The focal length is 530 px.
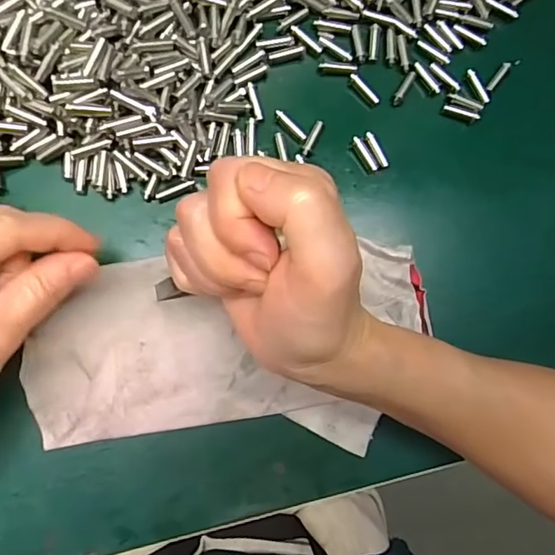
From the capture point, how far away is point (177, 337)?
0.878ft

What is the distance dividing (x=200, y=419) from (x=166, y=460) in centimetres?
2.6

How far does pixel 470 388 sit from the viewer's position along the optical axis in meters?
0.226

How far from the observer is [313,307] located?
7.05 inches

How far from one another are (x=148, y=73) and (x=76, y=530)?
226mm

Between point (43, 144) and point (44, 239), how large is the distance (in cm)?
8.2

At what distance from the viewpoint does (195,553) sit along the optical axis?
42.0 centimetres

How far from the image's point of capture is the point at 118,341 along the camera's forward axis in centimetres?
26.3

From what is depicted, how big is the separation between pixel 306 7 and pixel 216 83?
6.6 cm

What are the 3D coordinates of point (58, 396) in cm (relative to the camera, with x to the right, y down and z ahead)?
(-10.5, 5.7, 25.6)

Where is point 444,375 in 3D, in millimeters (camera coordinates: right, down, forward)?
(69, 41, 220)

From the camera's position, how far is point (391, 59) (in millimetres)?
294

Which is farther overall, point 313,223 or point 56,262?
point 56,262

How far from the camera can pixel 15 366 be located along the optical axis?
25.6 cm

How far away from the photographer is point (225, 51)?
0.284m

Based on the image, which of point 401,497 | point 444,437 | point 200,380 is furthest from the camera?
point 401,497

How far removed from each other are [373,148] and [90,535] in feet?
0.791

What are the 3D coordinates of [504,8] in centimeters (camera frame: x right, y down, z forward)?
(13.0, -15.3, 30.4)

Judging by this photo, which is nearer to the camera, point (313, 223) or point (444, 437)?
point (313, 223)

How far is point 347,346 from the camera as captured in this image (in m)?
0.204

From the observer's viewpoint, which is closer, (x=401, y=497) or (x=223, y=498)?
(x=223, y=498)

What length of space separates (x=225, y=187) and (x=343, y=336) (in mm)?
68

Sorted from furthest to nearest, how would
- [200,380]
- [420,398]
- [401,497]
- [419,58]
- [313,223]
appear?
[401,497] → [419,58] → [200,380] → [420,398] → [313,223]
